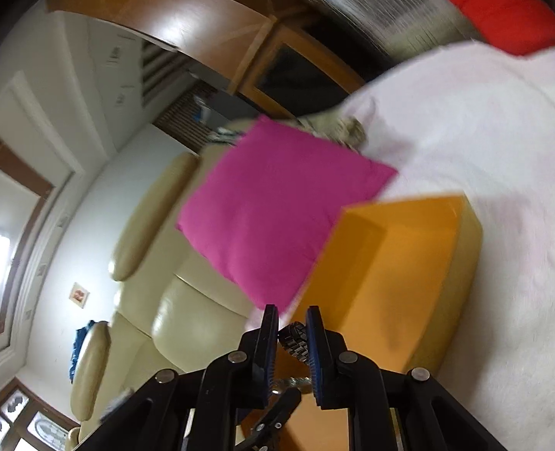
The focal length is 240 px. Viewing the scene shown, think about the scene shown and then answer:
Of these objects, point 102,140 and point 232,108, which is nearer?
point 102,140

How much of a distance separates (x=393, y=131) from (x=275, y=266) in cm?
37.9

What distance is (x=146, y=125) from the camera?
12.470 feet

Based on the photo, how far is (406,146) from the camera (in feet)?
1.42

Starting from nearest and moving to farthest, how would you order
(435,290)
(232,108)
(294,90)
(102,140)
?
(435,290)
(294,90)
(102,140)
(232,108)

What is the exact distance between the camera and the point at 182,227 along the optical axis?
1.845 feet

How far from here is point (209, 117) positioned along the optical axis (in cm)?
407.5

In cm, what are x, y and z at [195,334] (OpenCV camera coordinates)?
(-21.1, 27.1, 52.9)

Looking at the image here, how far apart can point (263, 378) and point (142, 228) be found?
742mm

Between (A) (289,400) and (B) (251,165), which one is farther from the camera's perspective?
(B) (251,165)

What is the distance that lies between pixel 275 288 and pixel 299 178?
0.685 feet

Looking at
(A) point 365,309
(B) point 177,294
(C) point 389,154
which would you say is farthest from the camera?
(B) point 177,294

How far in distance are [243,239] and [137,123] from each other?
448.6cm

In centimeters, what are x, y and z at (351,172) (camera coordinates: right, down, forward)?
(13.6, -10.0, 41.9)

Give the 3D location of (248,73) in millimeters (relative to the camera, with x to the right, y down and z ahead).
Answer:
(-122, -615, 803)

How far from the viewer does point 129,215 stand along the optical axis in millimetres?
3462

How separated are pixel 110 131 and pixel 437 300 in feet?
13.66

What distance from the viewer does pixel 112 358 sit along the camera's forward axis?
2.192 feet

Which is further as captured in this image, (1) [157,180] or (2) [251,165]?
(1) [157,180]

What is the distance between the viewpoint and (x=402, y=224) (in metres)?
0.29

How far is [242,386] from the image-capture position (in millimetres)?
63

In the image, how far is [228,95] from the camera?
402.2 cm

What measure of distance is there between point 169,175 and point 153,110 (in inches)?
165.56
